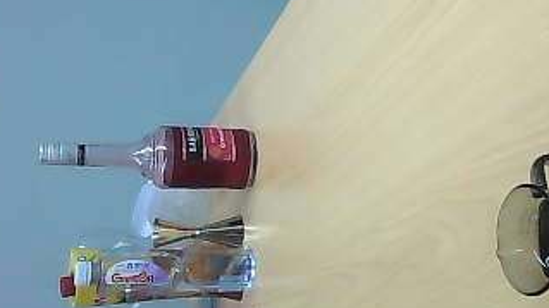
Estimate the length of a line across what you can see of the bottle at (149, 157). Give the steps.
Physical size ≈ 28.9 cm
Edges: (40, 157), (255, 157)
Apparent size = 255 − 40 = 215 px
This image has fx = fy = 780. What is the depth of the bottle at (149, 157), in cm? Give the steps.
Depth = focal length × physical size / apparent size = 780 × 28.9 / 215 = 104.8 cm
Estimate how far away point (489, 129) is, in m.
0.568
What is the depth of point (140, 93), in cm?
243.5
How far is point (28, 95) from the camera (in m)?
2.292
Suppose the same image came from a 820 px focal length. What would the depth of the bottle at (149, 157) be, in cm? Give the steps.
Depth = focal length × physical size / apparent size = 820 × 28.9 / 215 = 110.2 cm
